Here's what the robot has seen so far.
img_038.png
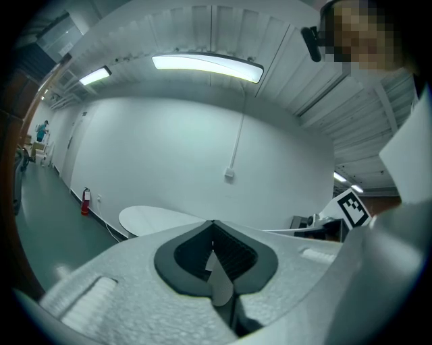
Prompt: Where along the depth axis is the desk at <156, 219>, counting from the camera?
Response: Approx. 28.2 inches

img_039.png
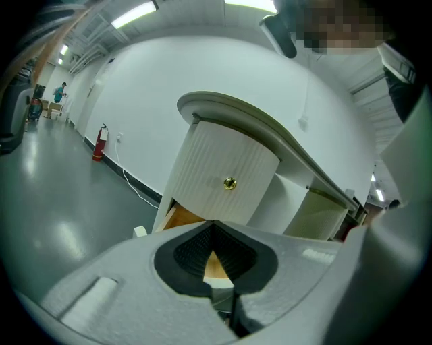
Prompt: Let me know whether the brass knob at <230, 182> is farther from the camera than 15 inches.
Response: No

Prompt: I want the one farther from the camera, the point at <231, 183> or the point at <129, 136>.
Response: The point at <129, 136>

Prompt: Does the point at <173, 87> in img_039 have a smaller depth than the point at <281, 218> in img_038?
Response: Yes

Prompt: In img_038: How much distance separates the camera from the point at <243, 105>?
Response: Approx. 50.6 inches

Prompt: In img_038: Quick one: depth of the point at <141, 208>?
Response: Approx. 31.9 inches

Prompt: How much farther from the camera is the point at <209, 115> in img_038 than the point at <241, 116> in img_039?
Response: 41.0 inches

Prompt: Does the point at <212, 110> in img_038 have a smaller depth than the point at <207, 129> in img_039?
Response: No

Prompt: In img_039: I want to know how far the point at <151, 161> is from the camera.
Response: Approx. 35.1 inches

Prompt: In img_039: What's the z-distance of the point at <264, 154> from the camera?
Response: Approx. 9.3 inches

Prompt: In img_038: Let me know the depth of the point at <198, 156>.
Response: Approx. 45.6 inches

